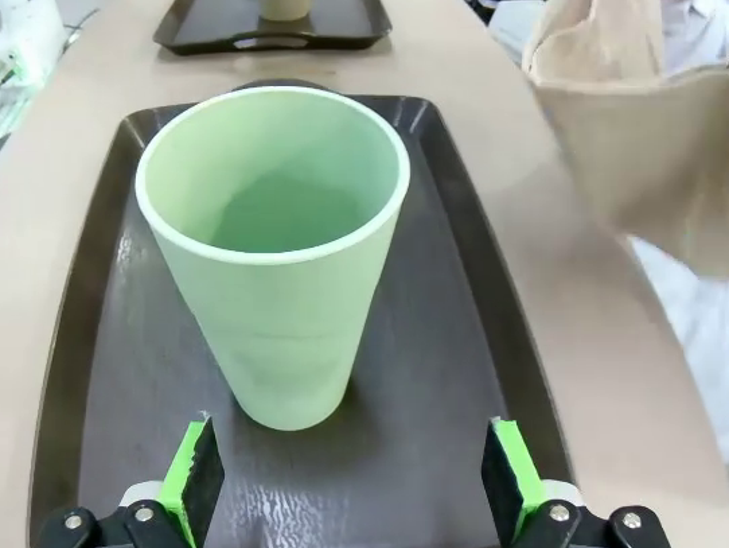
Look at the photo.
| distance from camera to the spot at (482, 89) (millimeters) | 497 |
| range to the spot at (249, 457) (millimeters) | 244 |
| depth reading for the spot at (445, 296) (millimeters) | 320 |
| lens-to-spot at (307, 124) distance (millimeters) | 182 |
